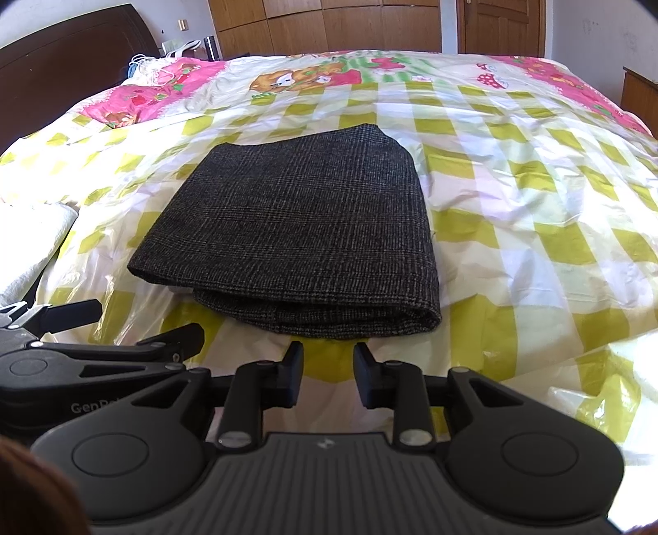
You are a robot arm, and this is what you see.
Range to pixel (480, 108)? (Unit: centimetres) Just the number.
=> 42.8
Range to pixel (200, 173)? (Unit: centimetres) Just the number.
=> 27.7
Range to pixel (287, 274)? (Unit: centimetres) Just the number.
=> 19.5
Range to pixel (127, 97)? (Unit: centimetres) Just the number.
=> 70.3
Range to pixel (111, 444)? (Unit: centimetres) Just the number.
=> 4.5
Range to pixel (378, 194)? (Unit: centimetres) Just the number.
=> 25.4
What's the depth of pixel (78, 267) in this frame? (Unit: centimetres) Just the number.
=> 28.9
